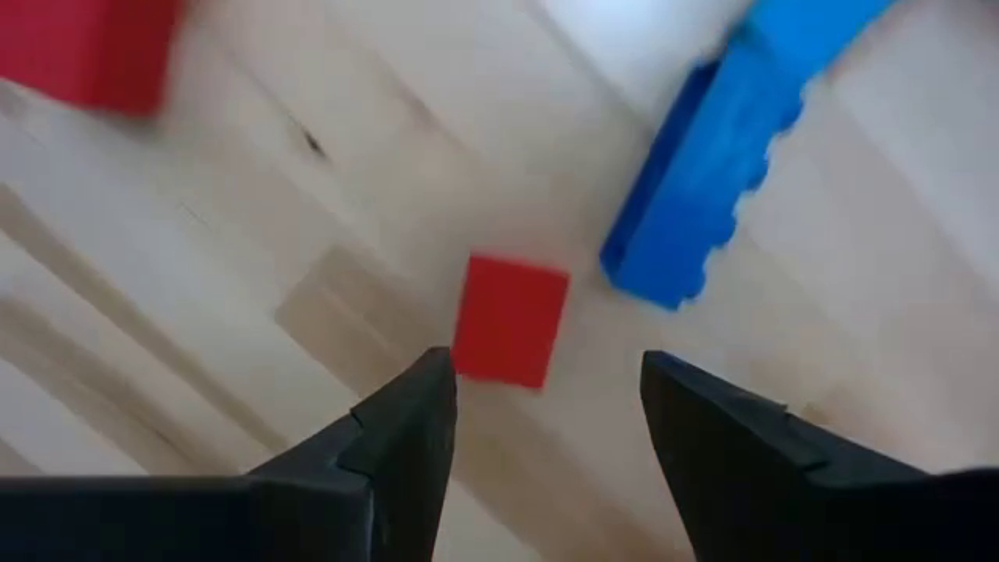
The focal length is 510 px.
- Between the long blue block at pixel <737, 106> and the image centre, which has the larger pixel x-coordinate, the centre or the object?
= the object
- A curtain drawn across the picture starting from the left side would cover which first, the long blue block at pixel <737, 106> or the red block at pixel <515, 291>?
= the red block
